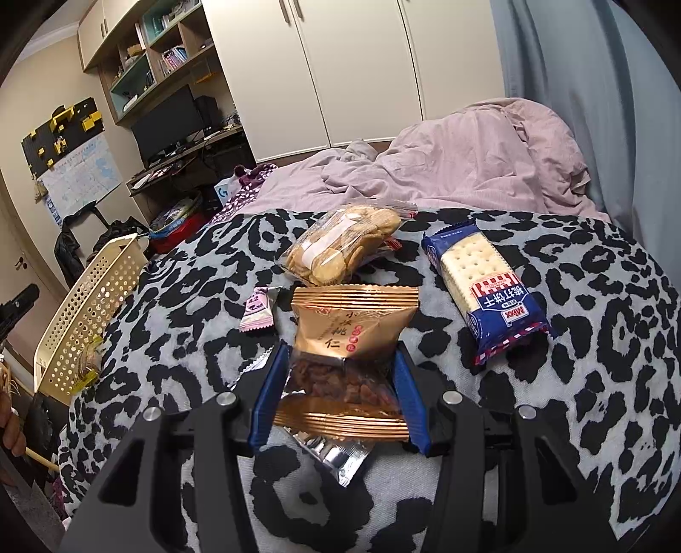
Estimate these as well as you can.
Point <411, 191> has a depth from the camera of 587 mm.
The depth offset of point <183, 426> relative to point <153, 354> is -130 mm.
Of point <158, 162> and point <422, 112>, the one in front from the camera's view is point <422, 112>.
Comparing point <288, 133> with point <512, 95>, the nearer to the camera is point <512, 95>.
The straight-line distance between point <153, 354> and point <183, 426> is 181 mm.
